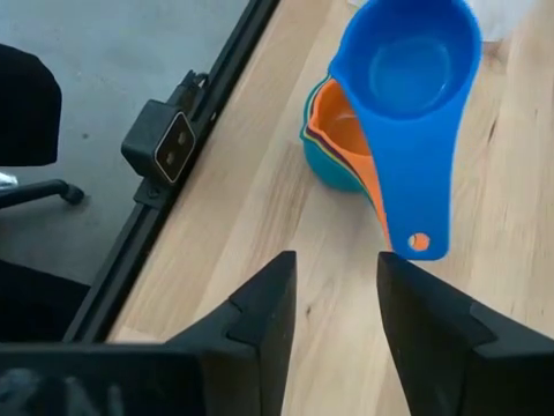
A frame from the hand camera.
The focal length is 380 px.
### Give me the depth of the point at <51, 265>. (in feet) Answer in JSON.
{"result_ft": 3.4}

### How far away from the viewer does the point at <132, 109> sit in feet? Answer in JSON.
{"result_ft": 4.0}

### I want the one farther from the camera, the point at <496, 355> or the point at <189, 42>. Answer in JSON.
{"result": "point at <189, 42>"}

### depth from camera for the point at <165, 50>
(in feet) Answer in JSON.
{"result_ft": 4.3}

### Quick one: depth of the point at <17, 35> in feet? Answer in JSON.
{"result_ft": 4.3}

